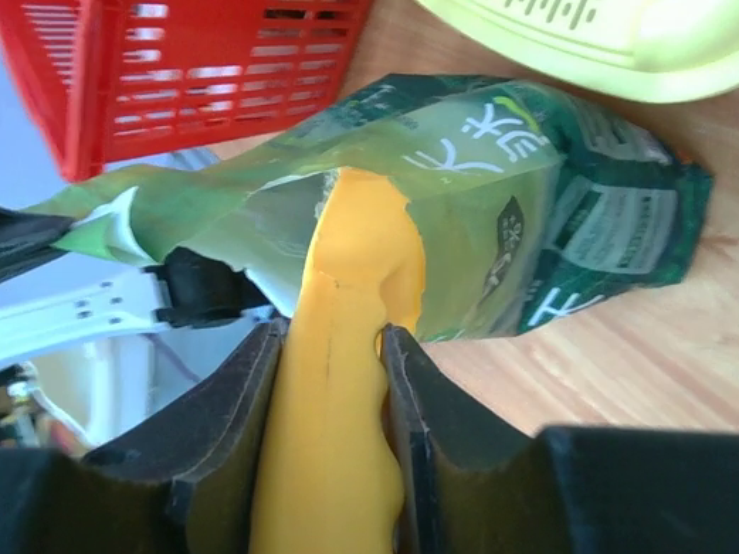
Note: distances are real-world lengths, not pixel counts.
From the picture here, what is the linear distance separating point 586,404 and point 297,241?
0.893 ft

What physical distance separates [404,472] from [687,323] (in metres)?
0.32

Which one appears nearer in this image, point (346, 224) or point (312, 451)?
point (312, 451)

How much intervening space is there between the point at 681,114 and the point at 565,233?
120 mm

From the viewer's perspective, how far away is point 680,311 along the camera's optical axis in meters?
0.36

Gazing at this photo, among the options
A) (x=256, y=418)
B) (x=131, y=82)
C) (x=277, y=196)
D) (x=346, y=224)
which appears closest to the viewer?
(x=256, y=418)

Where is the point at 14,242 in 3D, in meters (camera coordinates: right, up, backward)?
(-0.139, 0.013, -0.228)

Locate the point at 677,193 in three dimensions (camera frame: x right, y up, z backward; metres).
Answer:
(0.156, 0.043, -0.318)

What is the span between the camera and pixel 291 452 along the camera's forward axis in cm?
10.2

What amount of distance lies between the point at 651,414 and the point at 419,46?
0.31 meters

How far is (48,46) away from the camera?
53.1 centimetres

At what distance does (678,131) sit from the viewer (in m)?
0.34

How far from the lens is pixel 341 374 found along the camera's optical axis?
4.64 inches

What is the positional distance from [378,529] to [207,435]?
3.1 centimetres

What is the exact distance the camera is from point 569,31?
28.1 centimetres

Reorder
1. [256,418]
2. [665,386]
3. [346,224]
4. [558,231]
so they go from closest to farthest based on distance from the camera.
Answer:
[256,418], [346,224], [558,231], [665,386]

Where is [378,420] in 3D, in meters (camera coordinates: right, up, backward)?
(0.001, -0.026, -0.111)

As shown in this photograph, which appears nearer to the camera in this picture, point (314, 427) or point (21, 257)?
point (314, 427)

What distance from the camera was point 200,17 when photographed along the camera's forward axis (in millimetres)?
400

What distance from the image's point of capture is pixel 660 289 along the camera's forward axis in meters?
0.36

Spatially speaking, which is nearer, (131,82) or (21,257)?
(21,257)

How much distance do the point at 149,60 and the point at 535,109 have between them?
0.870ft

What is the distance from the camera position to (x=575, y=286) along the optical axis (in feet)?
1.00
